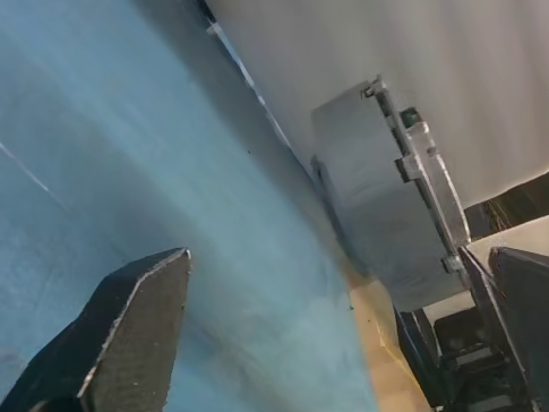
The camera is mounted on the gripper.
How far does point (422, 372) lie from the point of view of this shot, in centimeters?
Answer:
20 centimeters
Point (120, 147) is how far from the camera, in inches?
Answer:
10 inches
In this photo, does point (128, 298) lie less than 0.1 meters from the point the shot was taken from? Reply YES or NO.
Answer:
YES
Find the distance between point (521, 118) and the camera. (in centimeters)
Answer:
63 centimeters
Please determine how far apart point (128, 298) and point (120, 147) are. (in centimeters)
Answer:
19 centimeters
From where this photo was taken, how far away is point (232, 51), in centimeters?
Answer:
58 centimeters
